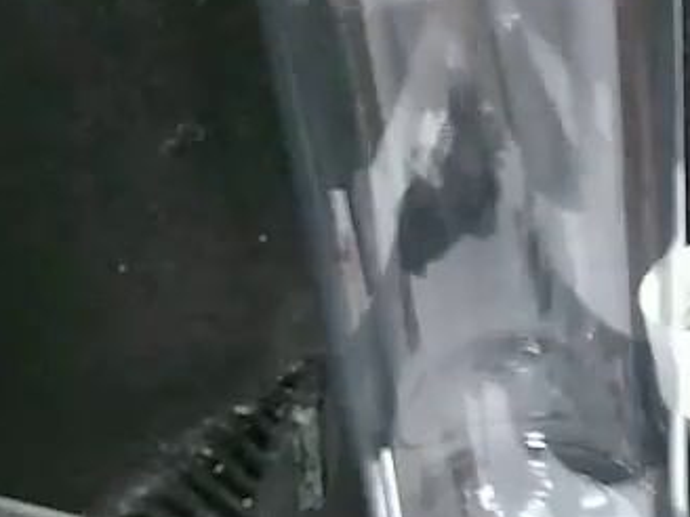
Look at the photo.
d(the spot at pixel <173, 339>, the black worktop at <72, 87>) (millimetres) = 39
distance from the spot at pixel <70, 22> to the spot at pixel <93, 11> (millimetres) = 3
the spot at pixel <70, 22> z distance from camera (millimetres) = 123
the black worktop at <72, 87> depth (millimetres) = 127
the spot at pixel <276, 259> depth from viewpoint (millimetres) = 136
